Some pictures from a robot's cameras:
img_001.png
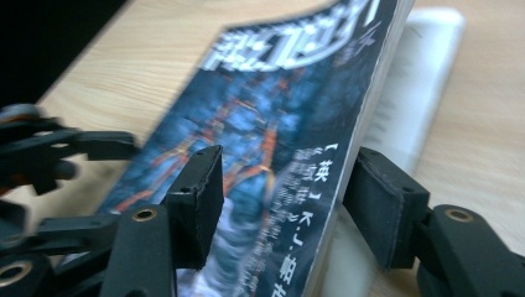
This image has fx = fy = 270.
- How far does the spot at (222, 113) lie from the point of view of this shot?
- about 7.2 in
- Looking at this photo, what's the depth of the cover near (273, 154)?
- about 5.6 in
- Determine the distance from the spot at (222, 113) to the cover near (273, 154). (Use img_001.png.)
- about 2.3 in
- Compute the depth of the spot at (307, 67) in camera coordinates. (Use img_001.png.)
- about 6.4 in
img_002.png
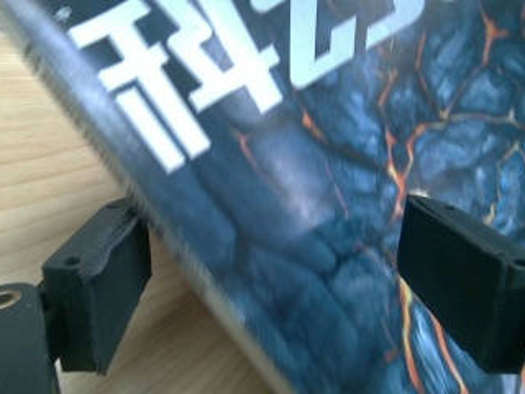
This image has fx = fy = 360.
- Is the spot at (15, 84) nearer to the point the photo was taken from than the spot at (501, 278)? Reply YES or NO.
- NO
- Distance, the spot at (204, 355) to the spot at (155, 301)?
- about 1.0 in
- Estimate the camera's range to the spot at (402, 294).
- about 4.3 in
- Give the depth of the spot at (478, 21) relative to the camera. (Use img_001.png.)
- about 5.3 in
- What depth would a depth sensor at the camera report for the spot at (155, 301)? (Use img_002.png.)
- about 5.0 in
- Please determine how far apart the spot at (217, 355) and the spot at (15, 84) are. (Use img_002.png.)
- about 6.0 in
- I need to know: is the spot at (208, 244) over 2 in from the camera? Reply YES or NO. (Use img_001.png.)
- YES
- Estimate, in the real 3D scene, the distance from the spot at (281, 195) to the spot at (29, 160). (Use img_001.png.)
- about 7.0 in
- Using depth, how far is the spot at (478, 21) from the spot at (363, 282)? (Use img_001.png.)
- about 5.5 in
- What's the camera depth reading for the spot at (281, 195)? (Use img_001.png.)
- about 4.9 in
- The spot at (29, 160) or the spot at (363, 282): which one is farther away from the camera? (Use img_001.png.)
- the spot at (29, 160)
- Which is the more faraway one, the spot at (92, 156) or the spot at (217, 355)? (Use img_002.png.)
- the spot at (92, 156)
